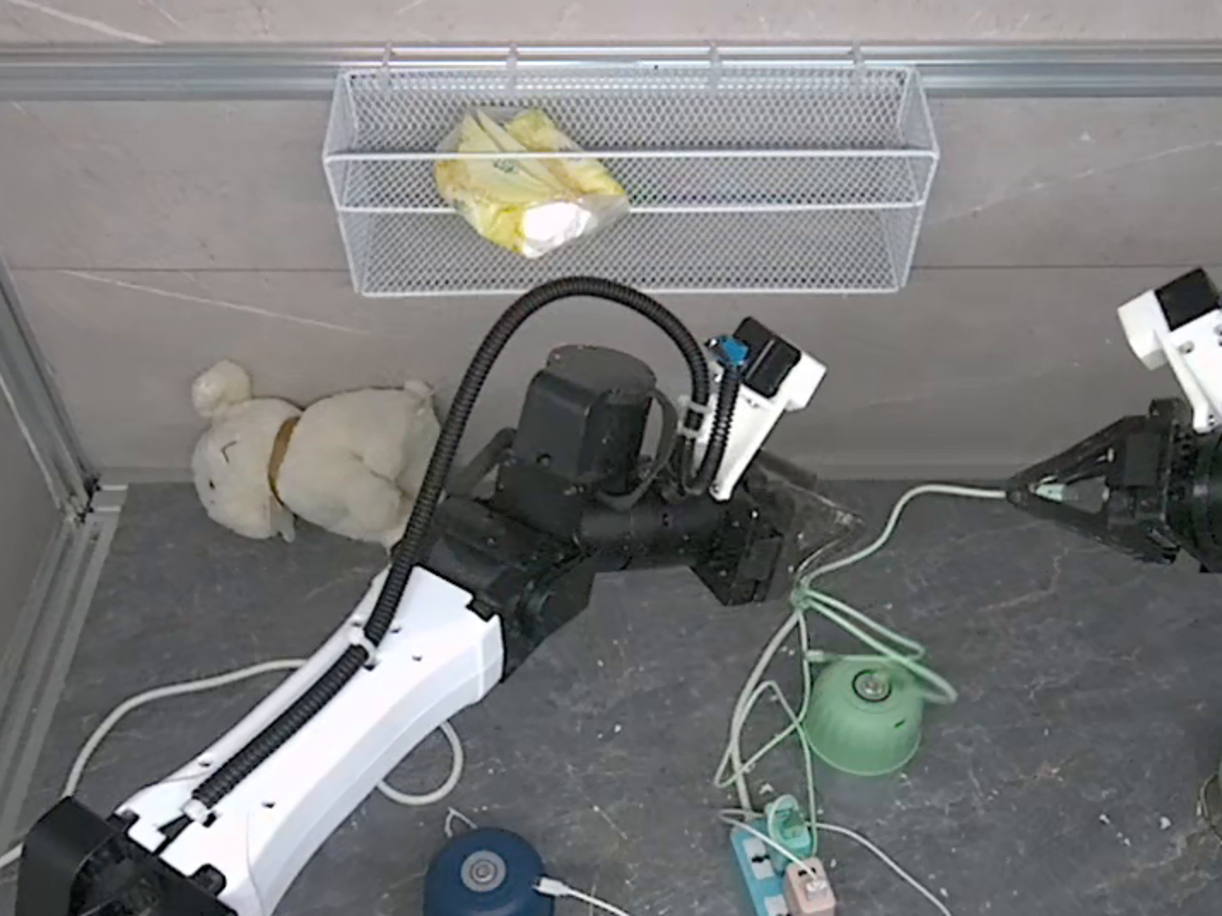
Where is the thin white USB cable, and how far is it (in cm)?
(942, 906), 93.9 cm
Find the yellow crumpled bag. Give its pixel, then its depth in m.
(517, 176), 0.866 m
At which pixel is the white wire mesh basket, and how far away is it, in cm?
(711, 195), 90.6 cm
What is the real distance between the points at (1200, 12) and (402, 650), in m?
0.786
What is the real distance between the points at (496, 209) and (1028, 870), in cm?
64.0
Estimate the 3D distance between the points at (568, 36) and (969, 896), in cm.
71.8
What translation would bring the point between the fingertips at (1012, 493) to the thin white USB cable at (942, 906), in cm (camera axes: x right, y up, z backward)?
2.8, -29.4, -24.7
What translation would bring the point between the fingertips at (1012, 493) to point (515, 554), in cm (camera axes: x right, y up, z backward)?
-26.9, -3.6, 9.7
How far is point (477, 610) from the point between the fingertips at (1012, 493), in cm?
31.6
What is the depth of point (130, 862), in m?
0.492
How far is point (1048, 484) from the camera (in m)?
0.676
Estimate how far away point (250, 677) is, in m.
1.084
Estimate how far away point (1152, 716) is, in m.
1.058
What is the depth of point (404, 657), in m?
0.551
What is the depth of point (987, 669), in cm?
108.9
